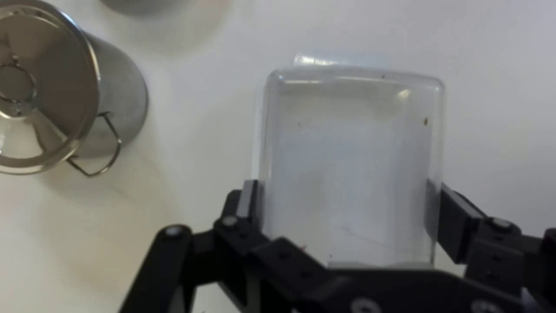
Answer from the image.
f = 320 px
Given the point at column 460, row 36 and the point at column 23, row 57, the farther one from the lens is the point at column 460, row 36.
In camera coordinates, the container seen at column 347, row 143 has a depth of 21.0 cm.
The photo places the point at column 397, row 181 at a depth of 20.9 cm.
